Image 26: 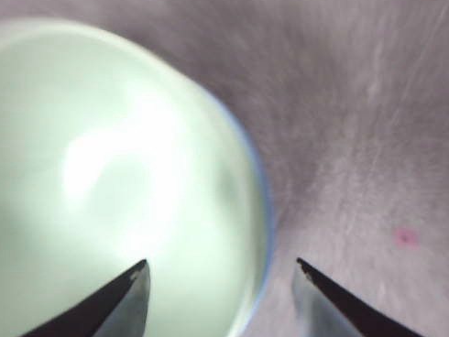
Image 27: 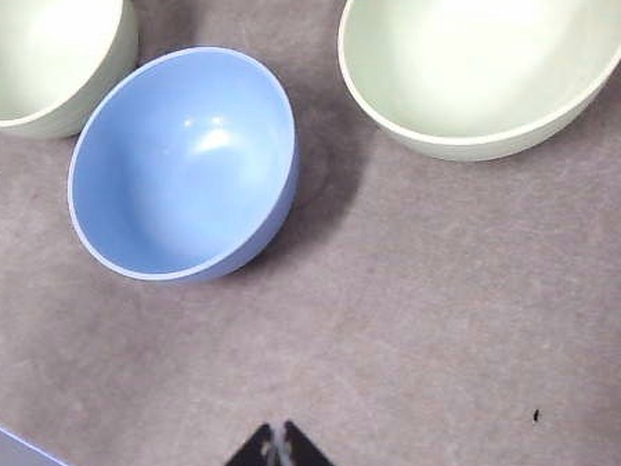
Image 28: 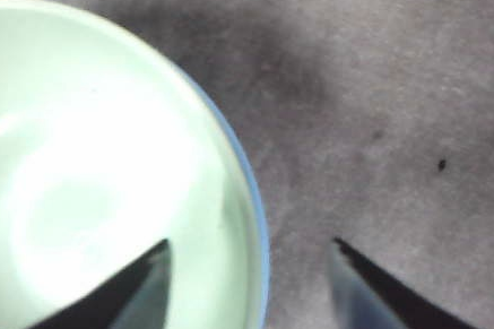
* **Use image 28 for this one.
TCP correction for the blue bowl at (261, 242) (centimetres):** right by 0.3, up by 0.1
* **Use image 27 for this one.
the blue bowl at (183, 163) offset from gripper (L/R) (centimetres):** left by 5.9
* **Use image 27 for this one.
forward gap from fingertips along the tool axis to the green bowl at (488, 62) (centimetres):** 26.1
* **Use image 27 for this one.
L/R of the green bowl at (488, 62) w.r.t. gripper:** right
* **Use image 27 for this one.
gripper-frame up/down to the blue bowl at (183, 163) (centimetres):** up by 2.1
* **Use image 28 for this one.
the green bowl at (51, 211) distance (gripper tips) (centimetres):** 9.2
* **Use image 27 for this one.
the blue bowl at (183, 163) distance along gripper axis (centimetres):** 28.7
